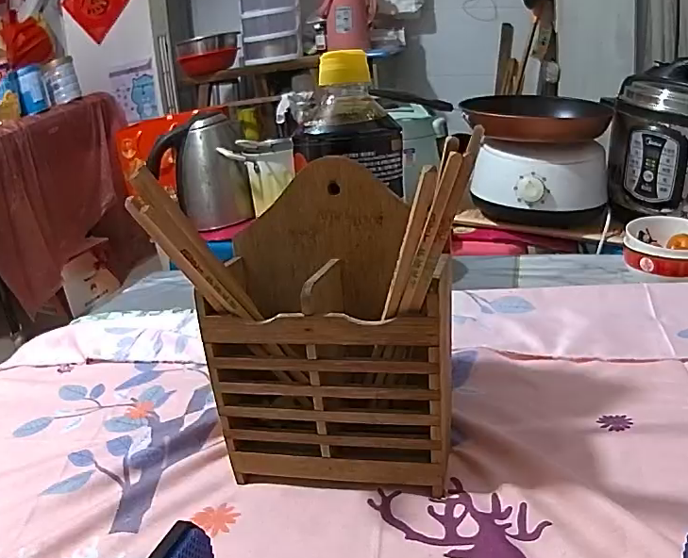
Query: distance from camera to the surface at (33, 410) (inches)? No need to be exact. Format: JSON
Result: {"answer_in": 20}
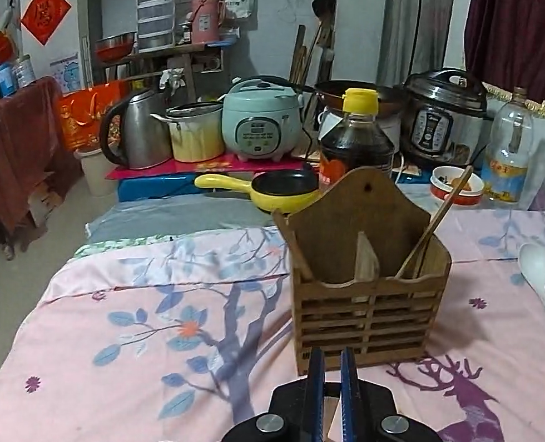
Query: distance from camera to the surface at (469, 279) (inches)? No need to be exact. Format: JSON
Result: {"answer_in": 18}
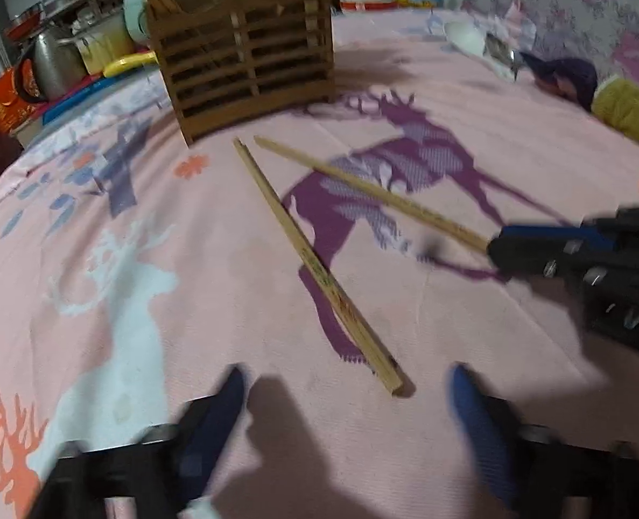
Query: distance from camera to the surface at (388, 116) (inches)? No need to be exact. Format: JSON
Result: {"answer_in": 10}
